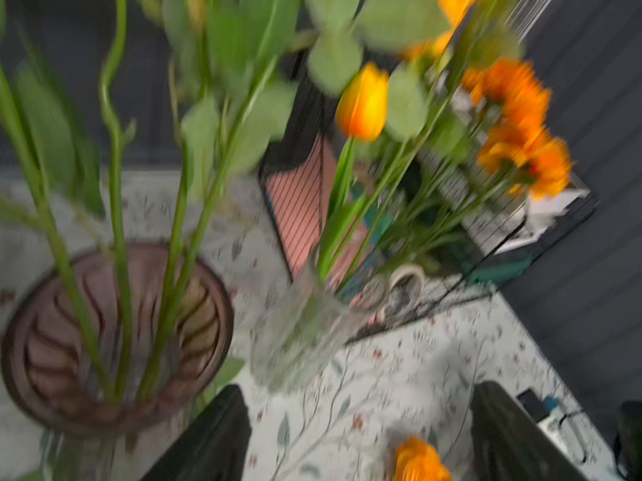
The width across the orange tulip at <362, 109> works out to 3 cm.
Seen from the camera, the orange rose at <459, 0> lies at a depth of 23 cm.
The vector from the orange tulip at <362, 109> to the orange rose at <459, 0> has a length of 10 cm.
